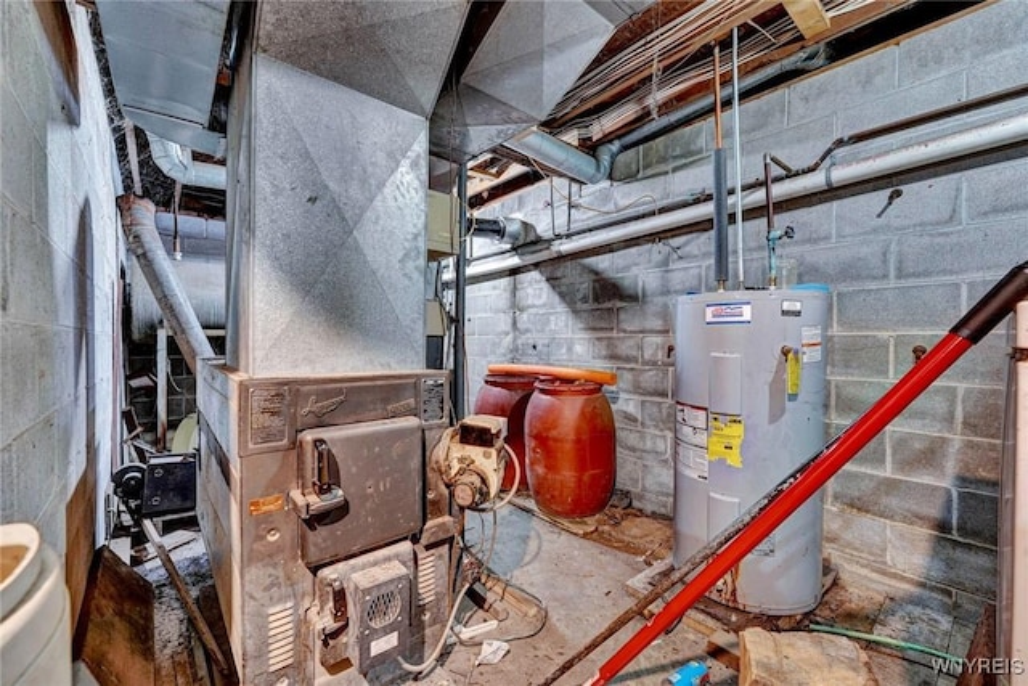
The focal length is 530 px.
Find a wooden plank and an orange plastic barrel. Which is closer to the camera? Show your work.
Wooden plank: pixel (185, 598), depth: about 209.1 cm
Orange plastic barrel: pixel (571, 447), depth: about 307.5 cm
Depths: 209.1 < 307.5
Answer: wooden plank
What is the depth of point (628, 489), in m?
3.486
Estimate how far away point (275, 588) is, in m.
1.690
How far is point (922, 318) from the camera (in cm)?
237.8
